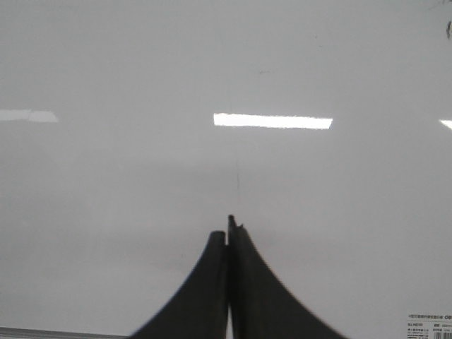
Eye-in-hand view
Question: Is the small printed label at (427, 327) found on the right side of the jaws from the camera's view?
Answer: Yep.

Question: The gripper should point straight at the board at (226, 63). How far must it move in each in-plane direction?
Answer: Left 0.2 centimetres, up 4.4 centimetres.

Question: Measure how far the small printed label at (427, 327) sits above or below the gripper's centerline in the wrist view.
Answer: Down 16.3 centimetres.

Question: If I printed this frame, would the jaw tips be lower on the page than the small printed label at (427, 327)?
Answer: Nope.

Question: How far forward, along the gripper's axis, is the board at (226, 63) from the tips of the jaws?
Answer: 22.0 centimetres.

